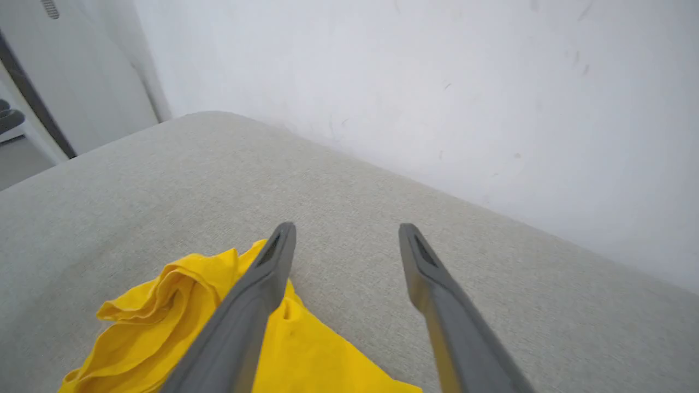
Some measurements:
Q: Measure the garment at x=164, y=322 to the point at x=100, y=287, straight line.
A: Around 128 millimeters.
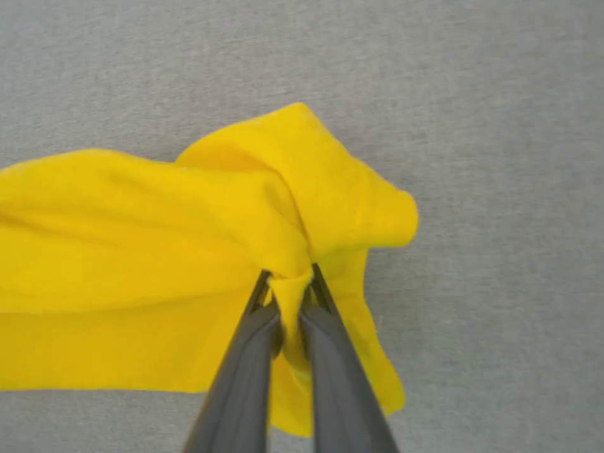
Q: Measure the point at x=97, y=168 to the garment at x=129, y=251, straight line.
A: Around 40 millimeters.
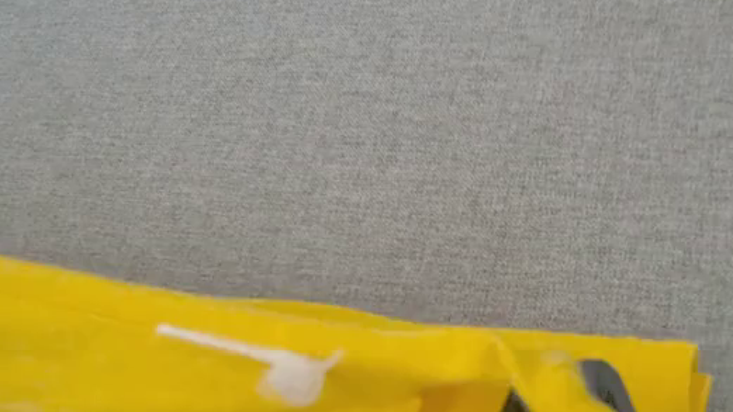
Q: Measure the point at x=552, y=124 to the point at x=320, y=267, straight line.
A: Around 75 millimeters.
